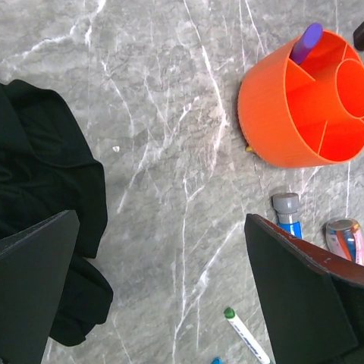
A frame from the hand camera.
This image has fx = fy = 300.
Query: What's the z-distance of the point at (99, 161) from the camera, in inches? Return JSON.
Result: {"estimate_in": 11.2}
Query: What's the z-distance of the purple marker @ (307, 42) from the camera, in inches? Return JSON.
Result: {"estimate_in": 10.9}
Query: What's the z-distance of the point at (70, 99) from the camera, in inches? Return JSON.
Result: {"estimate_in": 11.4}
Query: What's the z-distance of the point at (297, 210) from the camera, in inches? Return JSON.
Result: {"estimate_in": 15.5}
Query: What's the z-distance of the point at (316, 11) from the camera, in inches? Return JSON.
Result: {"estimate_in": 18.7}
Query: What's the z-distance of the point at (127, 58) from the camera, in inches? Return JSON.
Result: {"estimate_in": 12.6}
